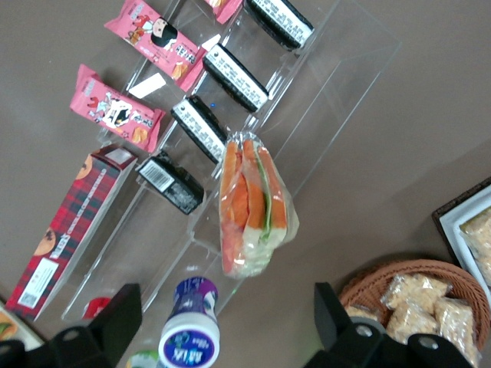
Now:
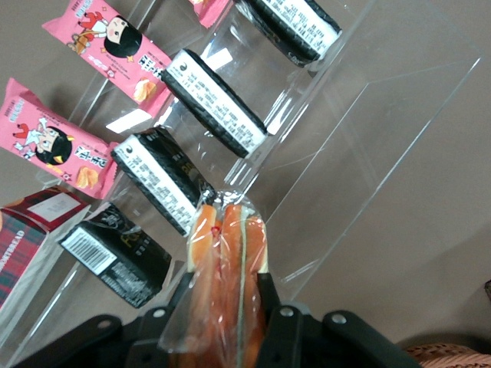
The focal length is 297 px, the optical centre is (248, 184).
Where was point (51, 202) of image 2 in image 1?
[116, 153]
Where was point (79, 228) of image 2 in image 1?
[150, 160]
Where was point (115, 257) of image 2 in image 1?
[173, 179]
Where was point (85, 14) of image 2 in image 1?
[137, 17]
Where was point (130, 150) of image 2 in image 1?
[183, 108]
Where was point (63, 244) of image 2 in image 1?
[140, 171]
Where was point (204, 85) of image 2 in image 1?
[229, 65]
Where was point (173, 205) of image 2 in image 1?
[210, 143]
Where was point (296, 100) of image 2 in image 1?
[286, 74]
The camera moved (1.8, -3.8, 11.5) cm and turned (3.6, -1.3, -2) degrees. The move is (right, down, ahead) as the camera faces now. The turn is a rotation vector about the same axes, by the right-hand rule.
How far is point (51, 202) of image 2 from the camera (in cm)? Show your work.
Same point in image 1: (116, 153)
Lens distortion: small
Without the rotation = (116, 153) rotated by (-3.6, 1.3, 2) degrees = (125, 168)
Disparity in x = 125 − 51 = 74 px
Pixels from centre = 125 − 248 = -123 px
Depth = (focal length × move right − pixels from centre × move ahead) / disparity = (297 × 1.8 − (-123) × 11.5) / 74 = (534.6 − (-1414.5)) / 74 = 1949.1 / 74 = 26.3 cm
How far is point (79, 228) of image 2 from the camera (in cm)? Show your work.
Same point in image 1: (150, 160)
Lens distortion: small
Without the rotation = (150, 160) rotated by (-3.6, 1.3, 2) degrees = (158, 176)
Disparity in x = 158 − 79 = 79 px
Pixels from centre = 158 − 248 = -90 px
Depth = (focal length × move right − pixels from centre × move ahead) / disparity = (297 × 1.8 − (-90) × 11.5) / 79 = (534.6 − (-1035)) / 79 = 1569.6 / 79 = 19.9 cm
